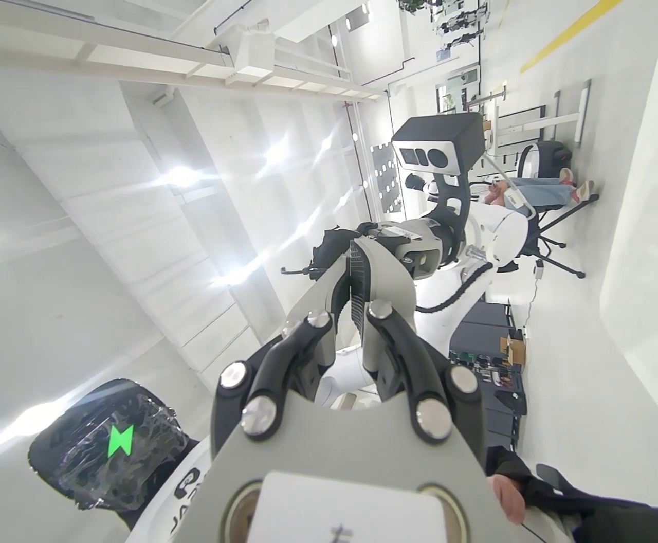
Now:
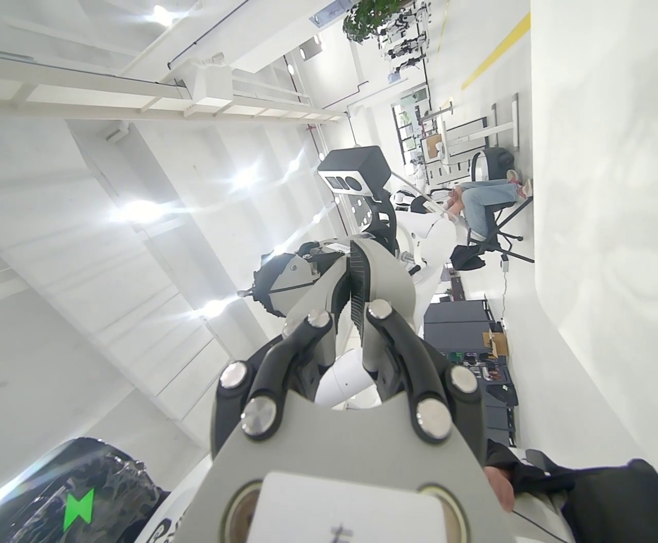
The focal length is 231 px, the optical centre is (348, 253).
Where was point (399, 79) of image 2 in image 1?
[448, 58]
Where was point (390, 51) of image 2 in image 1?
[444, 25]
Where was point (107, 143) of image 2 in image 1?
[154, 107]
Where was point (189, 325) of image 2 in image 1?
[214, 288]
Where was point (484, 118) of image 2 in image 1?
[543, 107]
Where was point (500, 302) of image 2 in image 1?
[525, 309]
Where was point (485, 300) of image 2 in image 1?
[508, 305]
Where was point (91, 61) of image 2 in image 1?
[143, 22]
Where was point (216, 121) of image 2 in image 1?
[255, 91]
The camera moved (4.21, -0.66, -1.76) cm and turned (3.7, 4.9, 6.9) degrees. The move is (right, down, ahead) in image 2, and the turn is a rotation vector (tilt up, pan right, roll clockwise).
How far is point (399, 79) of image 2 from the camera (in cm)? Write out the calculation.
Match in image 1: (448, 58)
Lens distortion: small
Corrected for the turn = (448, 58) rotated by (-3.7, -4.9, -6.9) degrees = (400, 79)
Parallax in x = 400 - 399 = 1 px, too small to triangulate
Estimated depth: about 545.7 cm
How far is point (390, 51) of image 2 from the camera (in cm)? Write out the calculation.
Match in image 1: (444, 25)
Lens distortion: small
Corrected for the turn = (444, 25) rotated by (-3.7, -4.9, -6.9) degrees = (392, 50)
Parallax in x = 392 - 390 = 2 px, too small to triangulate
Estimated depth: about 523.2 cm
